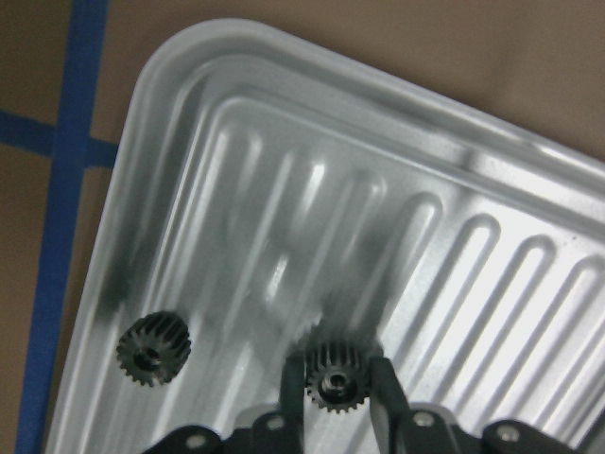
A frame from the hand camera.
### Let me know the depth of the spot at pixel (x=508, y=305). (in cm)
14.9cm.

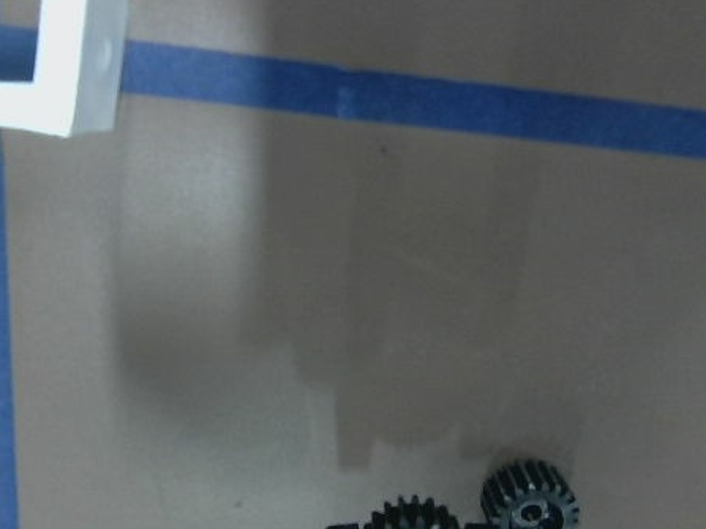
### Let me know the depth of the spot at pixel (x=425, y=420). (in cm)
17.3cm.

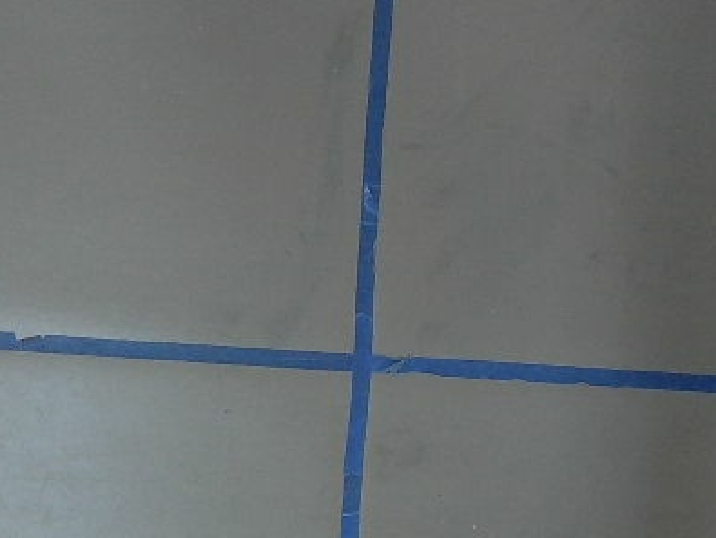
### Let me know the depth of the spot at pixel (x=633, y=113). (in cm)
47.5cm.

